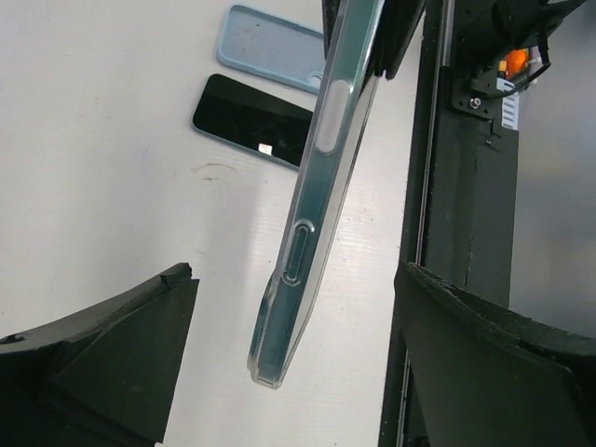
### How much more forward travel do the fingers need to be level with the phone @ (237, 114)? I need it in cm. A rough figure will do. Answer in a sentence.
The axial distance from the jaws to the phone @ (237, 114) is 27 cm.

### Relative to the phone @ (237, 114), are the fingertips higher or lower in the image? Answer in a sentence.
In the image, the fingertips appear lower than the phone @ (237, 114).

